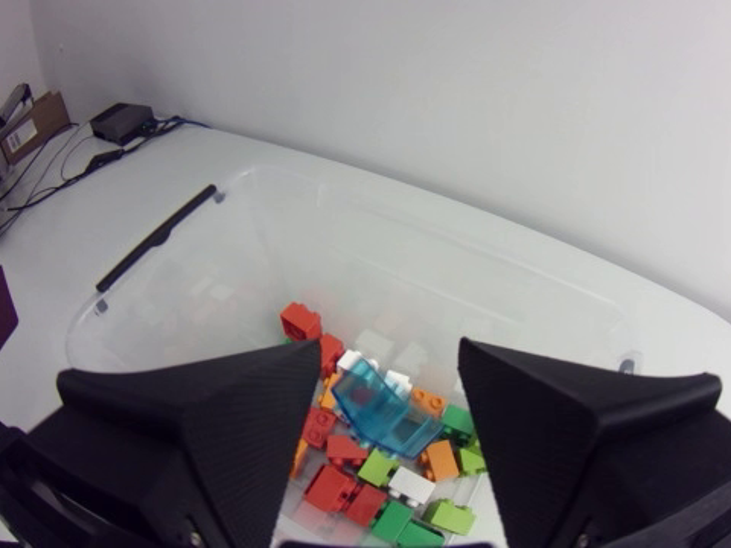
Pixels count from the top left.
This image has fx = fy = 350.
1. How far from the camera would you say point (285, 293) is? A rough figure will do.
31 centimeters
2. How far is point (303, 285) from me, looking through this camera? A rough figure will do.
29 centimeters
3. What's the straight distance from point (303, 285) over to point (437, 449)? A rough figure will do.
17 centimeters
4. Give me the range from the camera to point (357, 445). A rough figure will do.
25 centimeters
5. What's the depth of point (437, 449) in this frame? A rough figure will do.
24 centimeters
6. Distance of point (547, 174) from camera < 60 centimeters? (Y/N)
Y
